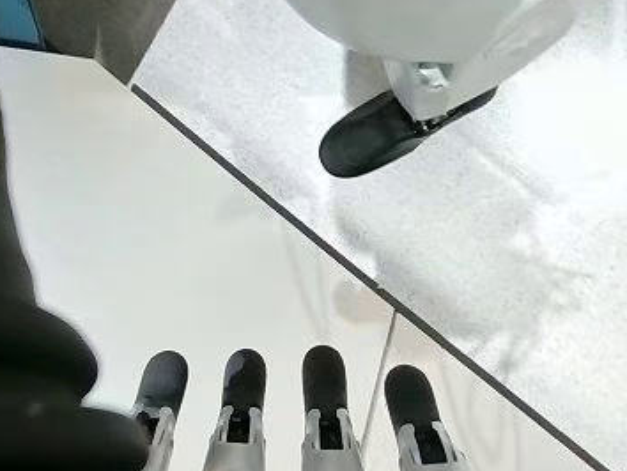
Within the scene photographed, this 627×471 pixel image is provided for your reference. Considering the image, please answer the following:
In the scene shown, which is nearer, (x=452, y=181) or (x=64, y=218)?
(x=64, y=218)

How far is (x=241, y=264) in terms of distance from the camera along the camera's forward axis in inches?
18.17

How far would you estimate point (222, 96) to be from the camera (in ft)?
2.158

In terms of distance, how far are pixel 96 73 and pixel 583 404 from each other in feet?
2.067

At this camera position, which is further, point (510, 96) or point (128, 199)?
point (510, 96)

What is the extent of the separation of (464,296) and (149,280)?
1.310ft

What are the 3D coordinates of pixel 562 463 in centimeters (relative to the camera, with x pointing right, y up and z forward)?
(22.5, -21.0, 53.1)

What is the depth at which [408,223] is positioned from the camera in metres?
0.648

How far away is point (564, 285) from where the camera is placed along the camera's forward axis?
2.076ft

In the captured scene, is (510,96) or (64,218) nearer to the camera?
(64,218)

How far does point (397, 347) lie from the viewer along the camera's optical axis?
511 millimetres

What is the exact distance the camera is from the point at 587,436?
0.649 m

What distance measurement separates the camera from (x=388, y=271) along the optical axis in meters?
0.660

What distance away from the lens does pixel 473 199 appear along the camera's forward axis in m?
0.633

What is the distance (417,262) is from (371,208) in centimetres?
8.3

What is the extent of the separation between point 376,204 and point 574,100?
0.718ft

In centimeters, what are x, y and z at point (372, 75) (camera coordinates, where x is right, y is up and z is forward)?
(6.2, 17.4, 62.5)

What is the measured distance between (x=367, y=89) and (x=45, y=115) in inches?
13.38

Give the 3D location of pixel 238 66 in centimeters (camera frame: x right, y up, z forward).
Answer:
(-9.0, 19.6, 64.9)

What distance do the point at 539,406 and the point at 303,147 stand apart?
399 mm

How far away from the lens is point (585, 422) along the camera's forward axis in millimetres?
648
